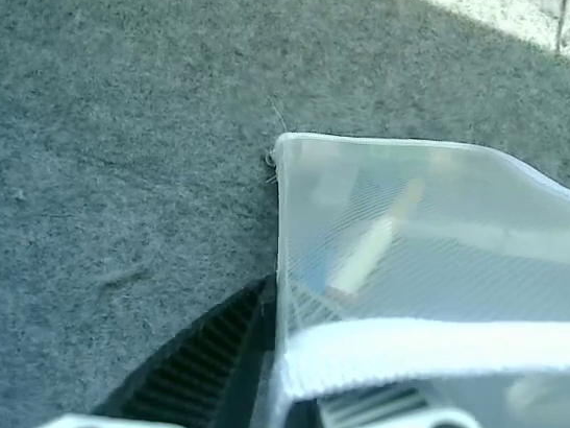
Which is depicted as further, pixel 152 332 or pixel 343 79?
pixel 343 79

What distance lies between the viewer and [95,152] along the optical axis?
276mm

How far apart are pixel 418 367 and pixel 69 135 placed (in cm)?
25.1

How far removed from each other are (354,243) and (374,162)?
5.0 cm

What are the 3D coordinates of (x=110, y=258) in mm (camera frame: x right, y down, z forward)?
(-98, 25, 268)

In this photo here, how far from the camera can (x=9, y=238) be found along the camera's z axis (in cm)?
26.7

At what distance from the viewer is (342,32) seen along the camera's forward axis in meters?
0.292

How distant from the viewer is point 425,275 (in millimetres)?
252

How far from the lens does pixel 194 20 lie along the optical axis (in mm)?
289

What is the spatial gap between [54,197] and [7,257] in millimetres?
41

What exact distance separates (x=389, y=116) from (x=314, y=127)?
0.046 meters

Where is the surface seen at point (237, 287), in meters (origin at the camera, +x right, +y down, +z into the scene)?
(-0.027, 0.042, 0.268)

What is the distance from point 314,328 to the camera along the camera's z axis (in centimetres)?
10.5

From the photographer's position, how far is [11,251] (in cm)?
26.7

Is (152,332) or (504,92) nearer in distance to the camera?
(152,332)

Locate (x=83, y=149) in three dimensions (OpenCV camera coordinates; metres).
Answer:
(-0.116, -0.037, 0.276)

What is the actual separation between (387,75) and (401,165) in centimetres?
5.8

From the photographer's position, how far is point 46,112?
0.278 m

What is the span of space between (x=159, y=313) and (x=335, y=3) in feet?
0.701

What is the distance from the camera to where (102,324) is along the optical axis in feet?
0.862

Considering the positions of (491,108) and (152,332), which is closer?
(152,332)
